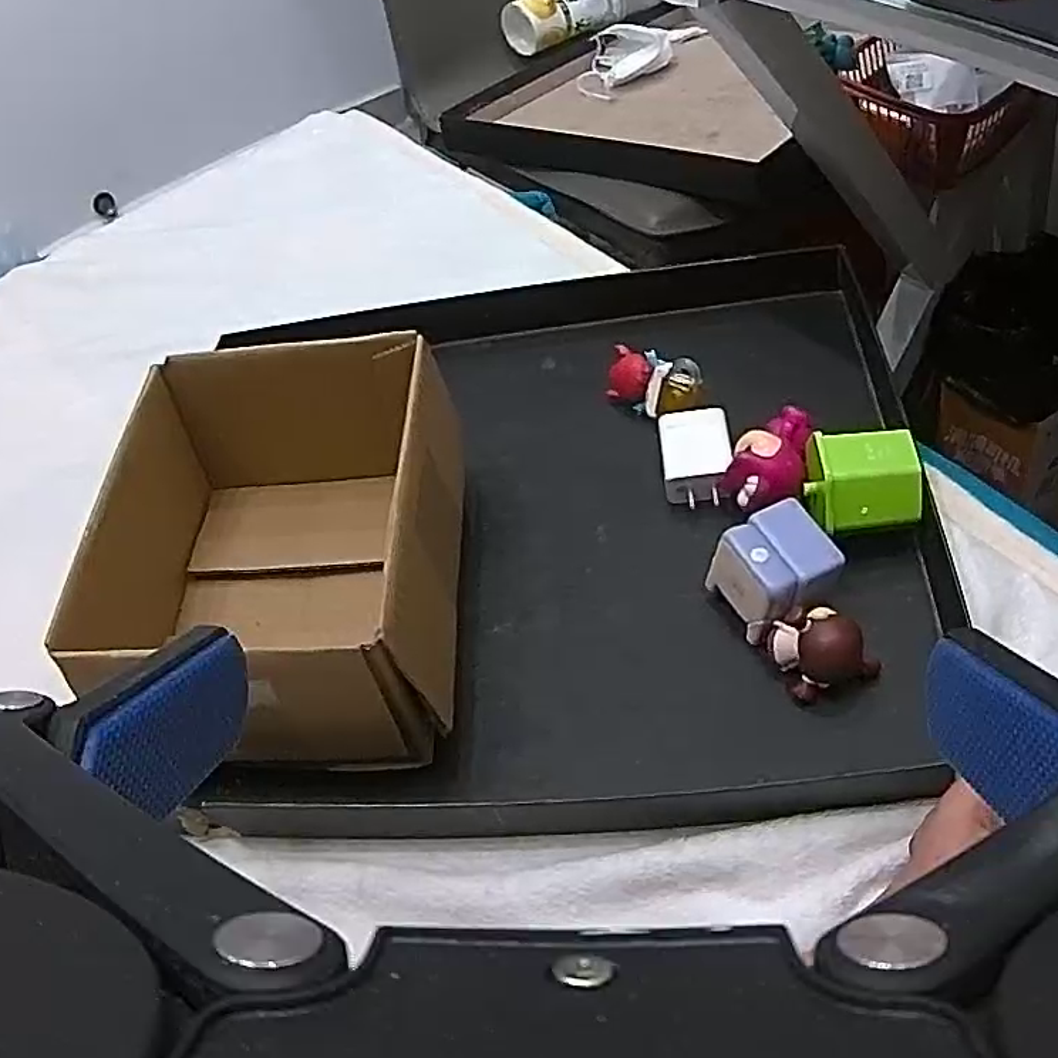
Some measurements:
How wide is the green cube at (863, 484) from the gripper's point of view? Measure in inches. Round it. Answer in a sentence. In reality, the green cube at (863, 484) is 2 in wide.
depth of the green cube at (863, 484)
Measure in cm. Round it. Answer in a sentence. The green cube at (863, 484) is at a depth of 48 cm.
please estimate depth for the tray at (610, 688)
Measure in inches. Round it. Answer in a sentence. In this image, the depth of the tray at (610, 688) is roughly 18 in.
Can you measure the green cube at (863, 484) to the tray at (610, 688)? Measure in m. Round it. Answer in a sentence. The 3D distance between the green cube at (863, 484) and the tray at (610, 688) comes to 0.15 m.
